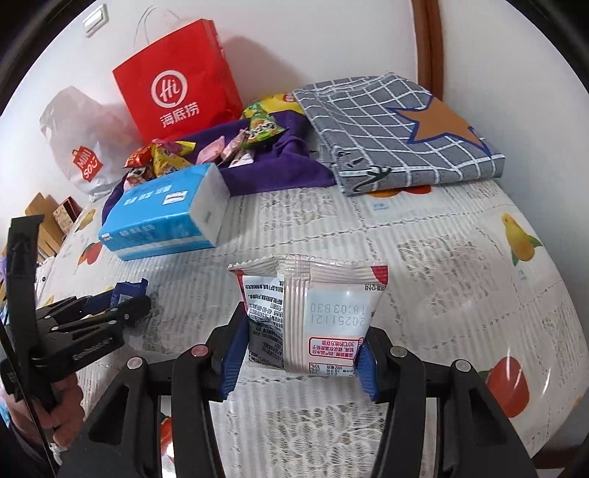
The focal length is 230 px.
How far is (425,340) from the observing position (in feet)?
0.430

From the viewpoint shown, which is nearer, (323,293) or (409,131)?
(323,293)

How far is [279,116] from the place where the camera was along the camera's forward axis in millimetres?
363

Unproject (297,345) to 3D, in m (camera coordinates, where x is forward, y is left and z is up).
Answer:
(0.089, 0.001, -0.040)

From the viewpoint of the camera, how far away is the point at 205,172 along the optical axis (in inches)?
8.34

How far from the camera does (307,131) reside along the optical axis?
1.127ft

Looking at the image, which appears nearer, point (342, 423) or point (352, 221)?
point (342, 423)

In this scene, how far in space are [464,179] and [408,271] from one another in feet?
0.531

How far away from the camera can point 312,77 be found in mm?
421

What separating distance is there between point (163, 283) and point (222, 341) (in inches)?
6.37

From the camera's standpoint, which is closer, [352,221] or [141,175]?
[352,221]

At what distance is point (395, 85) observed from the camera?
32.4 cm

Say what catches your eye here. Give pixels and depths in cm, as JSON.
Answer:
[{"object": "folded checked cloth", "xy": [397, 136], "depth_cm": 27.0}, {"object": "red paper bag", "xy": [176, 84], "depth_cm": 30.2}]

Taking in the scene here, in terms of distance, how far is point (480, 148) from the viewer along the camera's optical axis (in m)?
0.214

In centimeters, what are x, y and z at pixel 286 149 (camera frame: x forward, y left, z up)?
(25.7, 1.5, 12.3)

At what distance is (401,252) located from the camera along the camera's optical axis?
0.181m

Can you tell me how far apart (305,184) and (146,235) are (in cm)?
18.5

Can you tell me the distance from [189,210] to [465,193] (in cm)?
30.1
